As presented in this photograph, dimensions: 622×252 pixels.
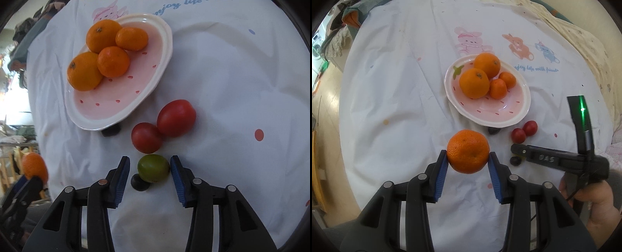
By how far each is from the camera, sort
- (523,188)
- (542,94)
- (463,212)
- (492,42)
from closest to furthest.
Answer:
(523,188) → (463,212) → (542,94) → (492,42)

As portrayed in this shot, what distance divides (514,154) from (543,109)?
0.154 meters

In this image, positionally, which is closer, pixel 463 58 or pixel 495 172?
pixel 495 172

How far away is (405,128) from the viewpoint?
0.614ft

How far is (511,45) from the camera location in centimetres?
31.8

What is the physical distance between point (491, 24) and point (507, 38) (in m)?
0.097

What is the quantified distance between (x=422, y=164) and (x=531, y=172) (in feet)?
0.682

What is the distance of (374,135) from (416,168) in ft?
0.330

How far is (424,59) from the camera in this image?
9.60 inches

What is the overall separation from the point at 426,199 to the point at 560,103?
396 mm

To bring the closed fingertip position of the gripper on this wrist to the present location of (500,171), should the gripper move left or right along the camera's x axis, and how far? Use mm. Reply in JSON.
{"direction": "right", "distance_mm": 25}

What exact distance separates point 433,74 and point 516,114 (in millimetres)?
198

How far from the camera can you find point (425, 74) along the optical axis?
0.233 meters

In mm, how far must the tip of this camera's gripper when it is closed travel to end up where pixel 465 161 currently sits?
29

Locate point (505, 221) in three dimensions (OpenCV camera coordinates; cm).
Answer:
(6.9, 17.7, 15.7)

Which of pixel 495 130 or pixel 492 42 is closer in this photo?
pixel 495 130

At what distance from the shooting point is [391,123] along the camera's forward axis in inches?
7.10

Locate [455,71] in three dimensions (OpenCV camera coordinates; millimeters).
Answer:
(-27, -117, 246)

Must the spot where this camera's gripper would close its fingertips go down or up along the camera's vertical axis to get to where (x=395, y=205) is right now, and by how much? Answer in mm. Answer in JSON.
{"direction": "down", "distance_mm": 19}

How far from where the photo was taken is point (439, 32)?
0.279 meters

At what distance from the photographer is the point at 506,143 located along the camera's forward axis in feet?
0.745

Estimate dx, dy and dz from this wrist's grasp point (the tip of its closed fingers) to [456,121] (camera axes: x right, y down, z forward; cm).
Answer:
(-2.0, -4.1, 8.7)

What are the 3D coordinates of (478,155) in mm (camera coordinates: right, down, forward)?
(10, 28, 105)

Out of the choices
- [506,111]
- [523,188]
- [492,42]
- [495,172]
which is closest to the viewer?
[523,188]

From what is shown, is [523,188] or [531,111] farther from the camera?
[531,111]

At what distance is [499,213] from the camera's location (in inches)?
6.37

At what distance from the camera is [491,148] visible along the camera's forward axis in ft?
0.718
